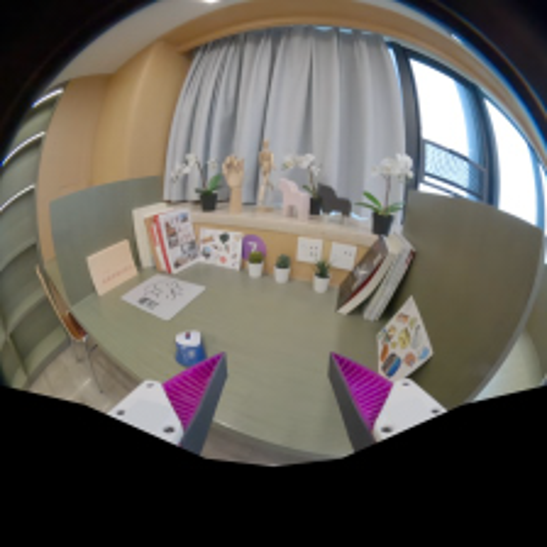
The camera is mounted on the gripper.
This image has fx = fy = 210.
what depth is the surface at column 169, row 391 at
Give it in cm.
9 cm
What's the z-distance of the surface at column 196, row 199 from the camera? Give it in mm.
1060 mm
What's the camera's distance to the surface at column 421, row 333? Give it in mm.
334 mm
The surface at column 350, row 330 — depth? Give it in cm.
54 cm
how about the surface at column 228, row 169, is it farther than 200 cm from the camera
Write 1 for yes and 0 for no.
0
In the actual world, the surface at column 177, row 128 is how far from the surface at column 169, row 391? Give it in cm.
147 cm
